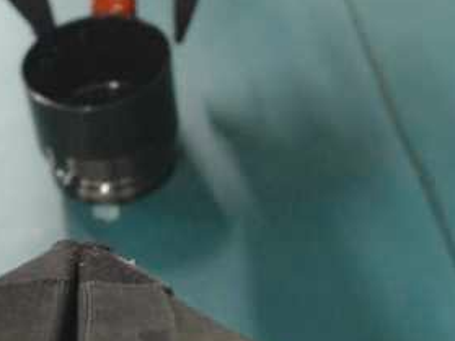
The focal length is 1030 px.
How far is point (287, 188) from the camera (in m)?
0.51
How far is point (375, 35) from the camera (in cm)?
58.4
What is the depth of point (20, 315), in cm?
9.2
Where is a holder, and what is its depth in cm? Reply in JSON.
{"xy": [101, 106], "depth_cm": 45.8}
